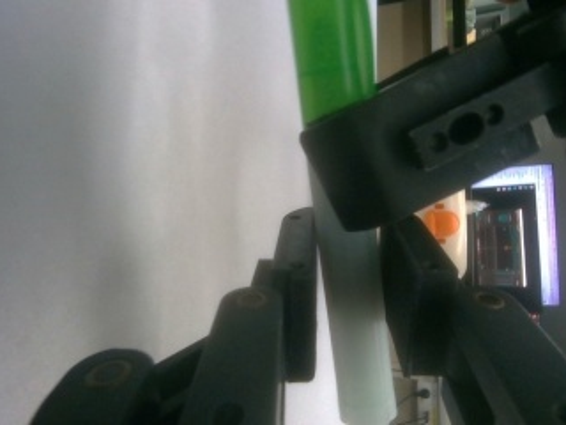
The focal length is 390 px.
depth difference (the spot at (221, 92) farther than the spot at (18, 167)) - 76 millimeters
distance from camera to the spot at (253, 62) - 195 millimeters
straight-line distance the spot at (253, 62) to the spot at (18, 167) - 129 millimeters
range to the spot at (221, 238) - 165 millimeters
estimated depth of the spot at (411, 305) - 69 millimeters
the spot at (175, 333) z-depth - 137 millimeters
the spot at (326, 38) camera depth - 75 millimeters
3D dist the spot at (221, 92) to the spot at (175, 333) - 100 millimeters
